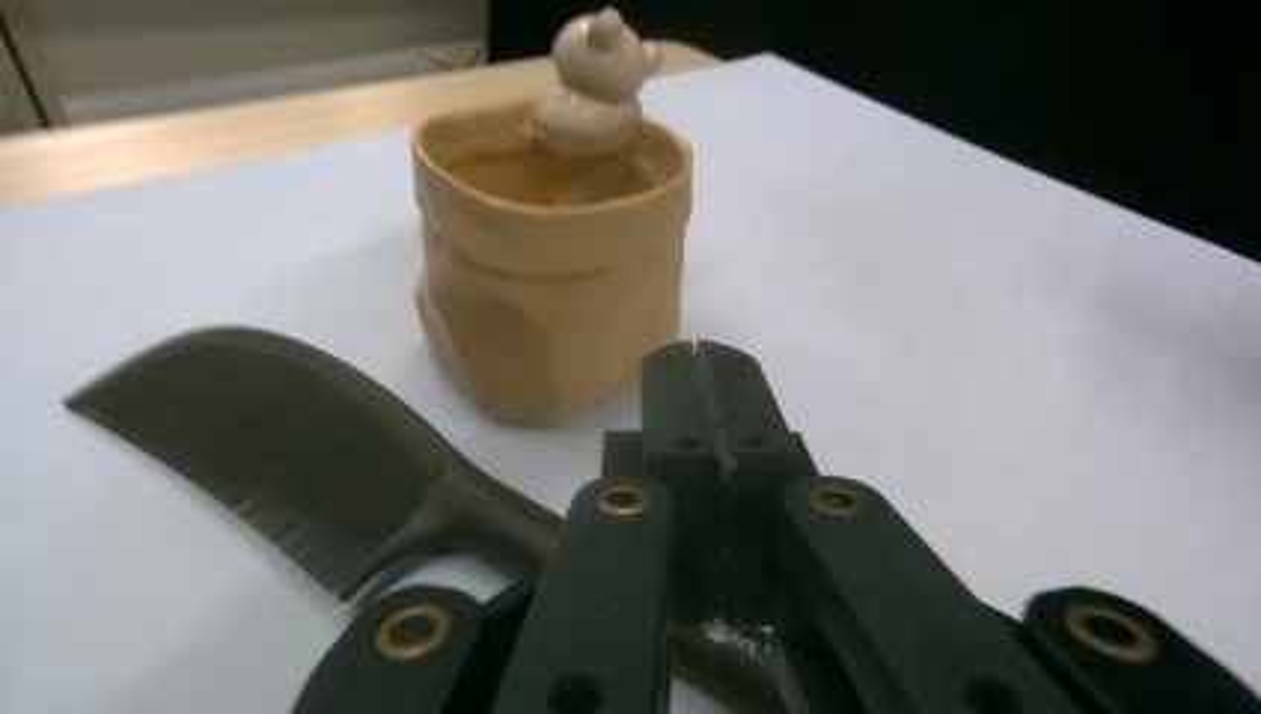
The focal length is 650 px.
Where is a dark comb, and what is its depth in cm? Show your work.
Location: (251, 412)
Edge pixels: (265, 536), (374, 383)
Span in pixels = sqrt((374 - 265)^2 + (536 - 383)^2) = 188 px
True span: about 4.8 cm
Distance = focal length * true span / span in pixels = 650 * 4.8 / 188 = 16.6 cm
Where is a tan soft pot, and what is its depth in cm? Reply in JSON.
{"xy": [548, 287], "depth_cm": 16.1}
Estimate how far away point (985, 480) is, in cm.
22.2
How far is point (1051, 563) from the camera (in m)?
0.201
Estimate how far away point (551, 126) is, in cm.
18.7
